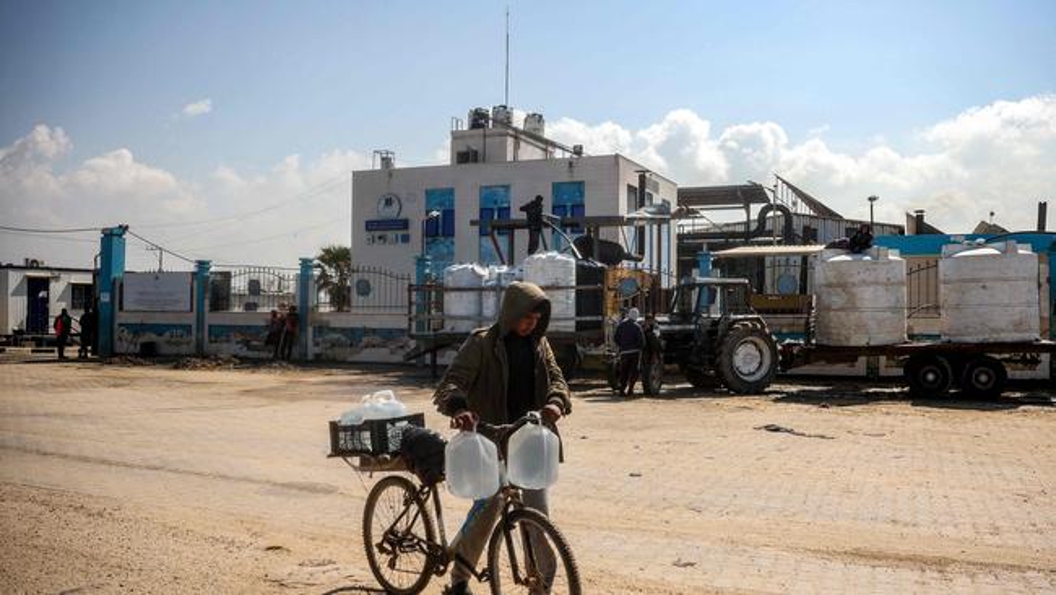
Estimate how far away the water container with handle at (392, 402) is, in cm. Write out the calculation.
Edge pixels: (376, 405), (406, 405)
True size: about 17.4 cm
Apparent size = 406 - 376 = 30 px
Focal length: about 930 px
Depth = focal length * true size / apparent size = 930 * 17.4 / 30 = 539.4 cm
